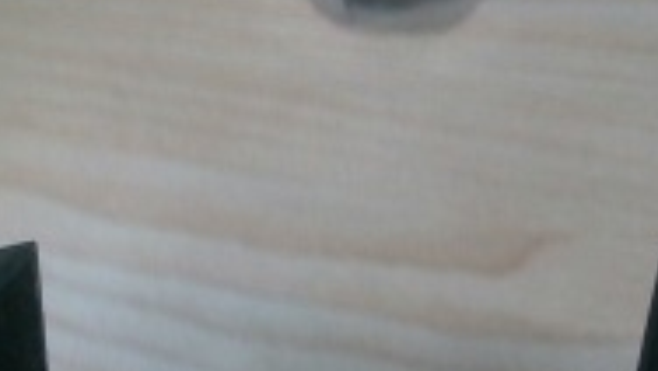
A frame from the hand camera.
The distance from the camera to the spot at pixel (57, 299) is fifteen centimetres.
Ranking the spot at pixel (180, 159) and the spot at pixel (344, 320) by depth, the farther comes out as the spot at pixel (180, 159).
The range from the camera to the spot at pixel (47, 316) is fifteen centimetres.
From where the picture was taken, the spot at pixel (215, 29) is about twenty-one centimetres away.
